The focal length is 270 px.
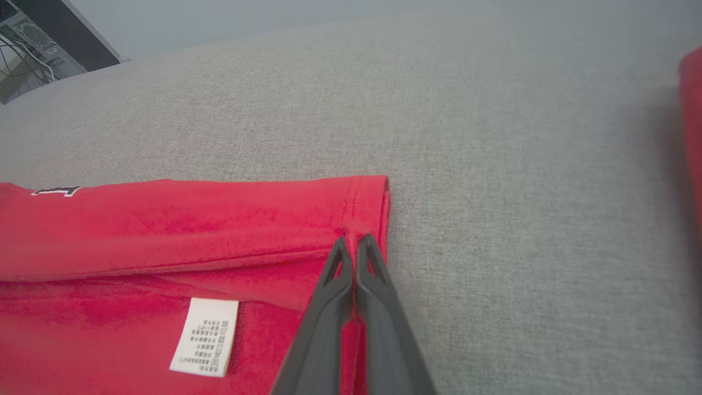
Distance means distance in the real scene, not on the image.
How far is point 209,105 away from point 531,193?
0.260 m

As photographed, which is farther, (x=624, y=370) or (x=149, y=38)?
(x=149, y=38)

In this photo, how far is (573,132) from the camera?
14.2 cm

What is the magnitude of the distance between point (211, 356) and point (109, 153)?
229 mm

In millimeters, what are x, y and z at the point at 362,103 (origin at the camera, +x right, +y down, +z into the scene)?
(8, -82, 189)

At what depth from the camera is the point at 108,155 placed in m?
0.236

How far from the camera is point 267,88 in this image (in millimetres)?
233

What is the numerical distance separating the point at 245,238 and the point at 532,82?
193 mm

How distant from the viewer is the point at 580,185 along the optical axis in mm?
128

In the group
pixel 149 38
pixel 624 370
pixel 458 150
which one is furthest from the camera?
pixel 149 38

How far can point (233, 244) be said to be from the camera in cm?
13.6

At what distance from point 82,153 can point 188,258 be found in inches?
8.82

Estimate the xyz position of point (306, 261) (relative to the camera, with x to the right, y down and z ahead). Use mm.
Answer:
(-21, 20, 128)

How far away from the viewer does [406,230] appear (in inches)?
5.31

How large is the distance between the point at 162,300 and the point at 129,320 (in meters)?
0.020

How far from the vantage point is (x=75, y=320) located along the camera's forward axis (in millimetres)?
143

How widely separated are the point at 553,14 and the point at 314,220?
0.782 ft

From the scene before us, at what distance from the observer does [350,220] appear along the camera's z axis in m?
0.126

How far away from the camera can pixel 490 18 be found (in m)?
0.210

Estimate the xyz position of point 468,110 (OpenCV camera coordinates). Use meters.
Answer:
(0.072, -0.067, 0.164)

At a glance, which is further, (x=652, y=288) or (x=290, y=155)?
(x=290, y=155)

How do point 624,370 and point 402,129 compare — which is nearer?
point 624,370

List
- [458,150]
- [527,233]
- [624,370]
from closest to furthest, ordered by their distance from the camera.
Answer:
1. [624,370]
2. [527,233]
3. [458,150]
